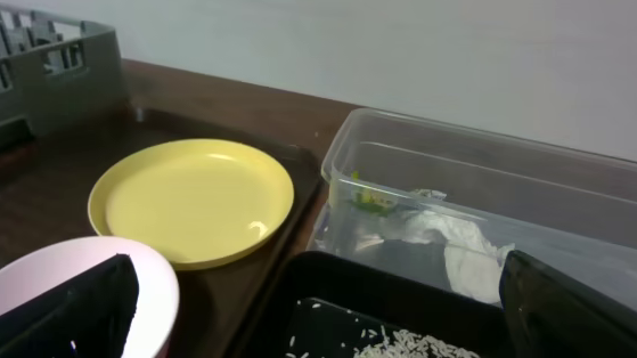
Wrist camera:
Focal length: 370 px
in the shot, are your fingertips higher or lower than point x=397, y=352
In the shot, the fingertips appear higher than point x=397, y=352.
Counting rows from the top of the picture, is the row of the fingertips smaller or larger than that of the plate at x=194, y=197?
The row number is larger for the fingertips.
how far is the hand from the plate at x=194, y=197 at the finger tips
Estimated at 11.7 inches.
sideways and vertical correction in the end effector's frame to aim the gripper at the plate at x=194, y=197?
Go 4.6 inches left and 4.9 inches down.
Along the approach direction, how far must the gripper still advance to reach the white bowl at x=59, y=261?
Still 4.5 inches.
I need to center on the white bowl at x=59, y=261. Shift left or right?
Left, that's it.
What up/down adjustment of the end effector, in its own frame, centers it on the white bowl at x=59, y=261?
Shift 3.7 inches down.
